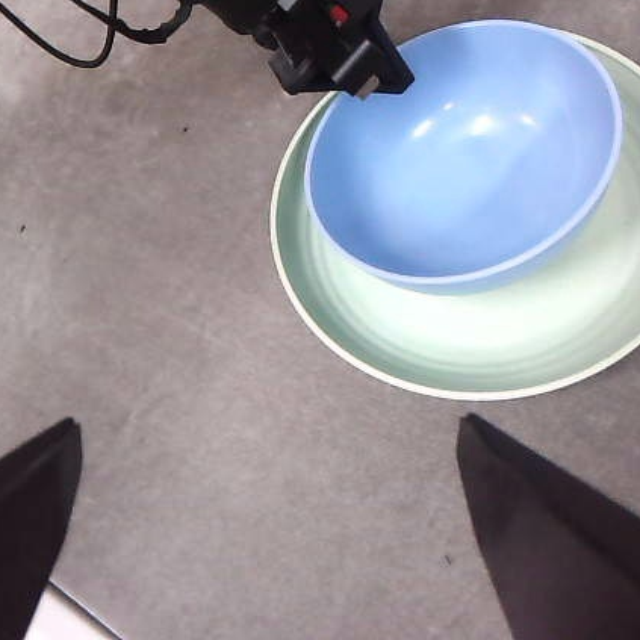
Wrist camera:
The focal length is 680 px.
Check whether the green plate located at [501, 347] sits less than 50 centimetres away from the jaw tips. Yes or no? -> Yes.
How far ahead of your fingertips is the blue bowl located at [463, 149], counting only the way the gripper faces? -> About 25.2 centimetres.
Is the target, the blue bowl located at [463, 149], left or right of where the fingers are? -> Right.
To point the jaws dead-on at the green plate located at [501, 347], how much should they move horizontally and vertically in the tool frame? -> Right: 10.7 centimetres / down: 7.4 centimetres.
